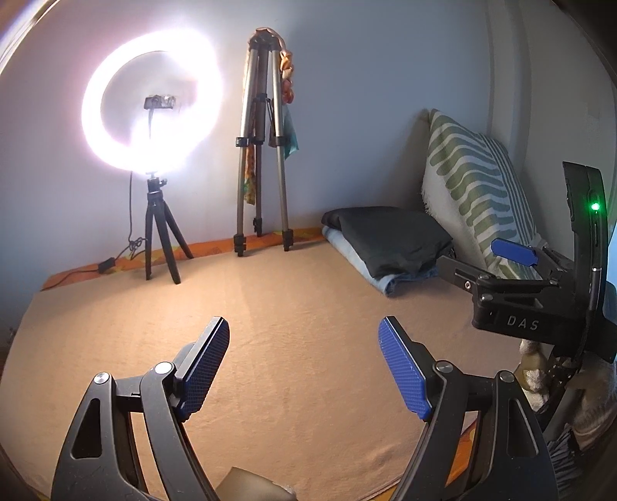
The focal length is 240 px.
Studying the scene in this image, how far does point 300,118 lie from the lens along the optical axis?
0.477m

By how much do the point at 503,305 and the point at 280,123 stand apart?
43.0 cm

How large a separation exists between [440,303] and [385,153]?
44.7 cm

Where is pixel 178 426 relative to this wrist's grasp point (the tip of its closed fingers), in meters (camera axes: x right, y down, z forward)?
(-0.038, 0.016, -0.080)

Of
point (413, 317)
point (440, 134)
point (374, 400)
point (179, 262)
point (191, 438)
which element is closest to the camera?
point (191, 438)

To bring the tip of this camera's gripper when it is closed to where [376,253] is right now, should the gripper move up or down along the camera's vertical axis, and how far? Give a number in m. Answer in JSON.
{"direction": "up", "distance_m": 0.043}

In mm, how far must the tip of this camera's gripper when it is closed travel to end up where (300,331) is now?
228

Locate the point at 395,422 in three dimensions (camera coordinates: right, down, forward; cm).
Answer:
(11.2, 20.2, 22.4)

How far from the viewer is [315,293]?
0.424 m

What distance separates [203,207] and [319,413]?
0.460 m

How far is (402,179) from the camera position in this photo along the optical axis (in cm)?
68.8

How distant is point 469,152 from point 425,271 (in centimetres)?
43.2

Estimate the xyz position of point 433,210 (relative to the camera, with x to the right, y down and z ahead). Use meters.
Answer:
(0.398, -0.145, 0.641)

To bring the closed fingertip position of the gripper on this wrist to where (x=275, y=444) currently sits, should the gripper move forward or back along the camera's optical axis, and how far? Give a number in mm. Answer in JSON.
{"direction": "forward", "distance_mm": 65}

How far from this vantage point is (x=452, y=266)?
0.144 meters

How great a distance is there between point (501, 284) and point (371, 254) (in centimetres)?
33.3

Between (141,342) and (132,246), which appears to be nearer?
(141,342)

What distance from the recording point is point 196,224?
502mm

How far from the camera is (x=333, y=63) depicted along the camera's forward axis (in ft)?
1.380

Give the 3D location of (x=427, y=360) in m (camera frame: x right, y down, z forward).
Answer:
(0.047, 0.040, 0.076)

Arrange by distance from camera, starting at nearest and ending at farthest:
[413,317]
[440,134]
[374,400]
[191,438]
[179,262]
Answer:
[191,438], [374,400], [413,317], [179,262], [440,134]

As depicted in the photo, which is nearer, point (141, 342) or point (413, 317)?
point (141, 342)

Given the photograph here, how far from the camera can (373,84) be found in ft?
1.595

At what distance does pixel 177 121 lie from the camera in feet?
1.174

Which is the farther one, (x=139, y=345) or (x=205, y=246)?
(x=205, y=246)

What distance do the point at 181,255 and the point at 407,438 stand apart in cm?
53.5

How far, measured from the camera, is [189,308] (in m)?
0.359
